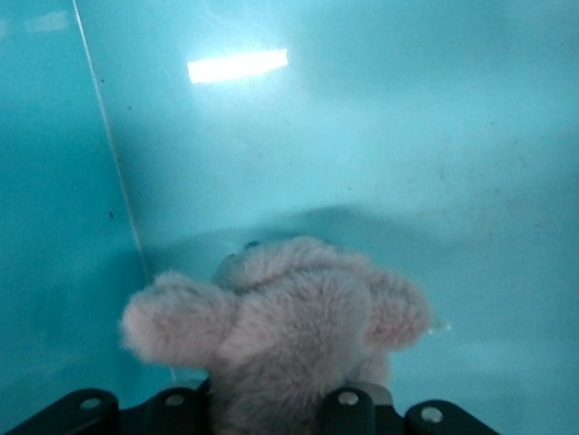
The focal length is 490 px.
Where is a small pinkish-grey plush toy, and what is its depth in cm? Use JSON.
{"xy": [297, 318], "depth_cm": 12.0}
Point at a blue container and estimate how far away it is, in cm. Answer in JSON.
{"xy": [469, 93], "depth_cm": 15.6}
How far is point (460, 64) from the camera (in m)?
0.154
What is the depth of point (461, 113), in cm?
15.8
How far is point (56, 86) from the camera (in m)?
0.151
